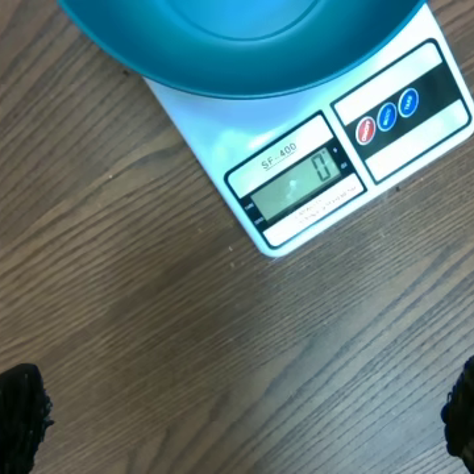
How far vertically does the blue bowl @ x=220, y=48 sit from the gripper's forward line, in the gripper's own frame, in centimetres? Round it.
up by 6
Work out where to send the fingers, relative to themselves, to reach the white scale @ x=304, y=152. [centimetres] Round it.
right by 3, up by 1, forward by 17
I need the approach-axis distance from the fingertips to the blue bowl. [centimetres] Round it. Number only.
18
Checking alignment with the blue bowl: does the arm go left or right?
left
